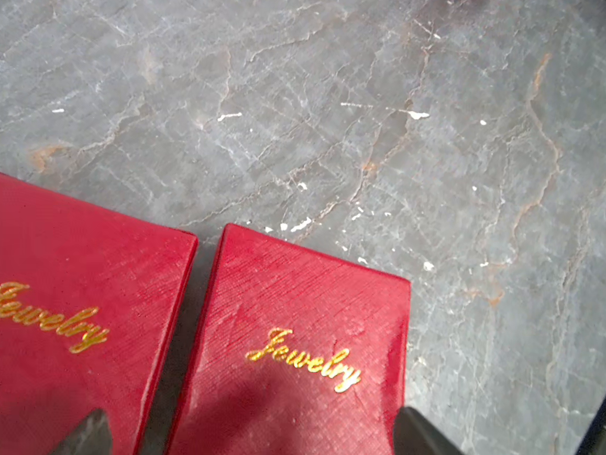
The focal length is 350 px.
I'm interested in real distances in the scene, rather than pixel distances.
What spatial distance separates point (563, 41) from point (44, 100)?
0.432m

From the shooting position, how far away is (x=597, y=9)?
1.338 ft

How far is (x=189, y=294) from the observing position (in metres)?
0.161

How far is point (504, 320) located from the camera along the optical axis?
22.3cm

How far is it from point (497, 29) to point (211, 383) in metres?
0.360

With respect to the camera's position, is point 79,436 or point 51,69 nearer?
point 79,436

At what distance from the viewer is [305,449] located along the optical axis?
124mm

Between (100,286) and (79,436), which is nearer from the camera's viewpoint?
(79,436)

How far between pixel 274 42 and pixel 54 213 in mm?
178

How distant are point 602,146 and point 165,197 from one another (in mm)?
345

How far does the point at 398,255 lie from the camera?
21.2cm

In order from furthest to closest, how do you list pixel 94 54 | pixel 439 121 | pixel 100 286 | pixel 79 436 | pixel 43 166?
pixel 439 121 → pixel 94 54 → pixel 43 166 → pixel 100 286 → pixel 79 436

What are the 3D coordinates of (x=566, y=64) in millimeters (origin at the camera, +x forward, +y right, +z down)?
(350, 230, -136)

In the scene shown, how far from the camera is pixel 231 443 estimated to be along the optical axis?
0.381 ft

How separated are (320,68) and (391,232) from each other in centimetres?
11.4

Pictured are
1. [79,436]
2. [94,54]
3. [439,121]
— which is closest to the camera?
[79,436]

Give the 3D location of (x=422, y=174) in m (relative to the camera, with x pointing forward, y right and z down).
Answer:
(0.241, 0.075, -0.032)

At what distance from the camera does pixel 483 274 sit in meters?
0.230

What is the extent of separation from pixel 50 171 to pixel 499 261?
26.0cm

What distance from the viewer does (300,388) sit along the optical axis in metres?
0.130

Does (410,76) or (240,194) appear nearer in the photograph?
(240,194)

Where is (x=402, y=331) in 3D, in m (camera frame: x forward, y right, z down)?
(0.152, 0.039, 0.040)

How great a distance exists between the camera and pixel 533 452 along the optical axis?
20.1 cm
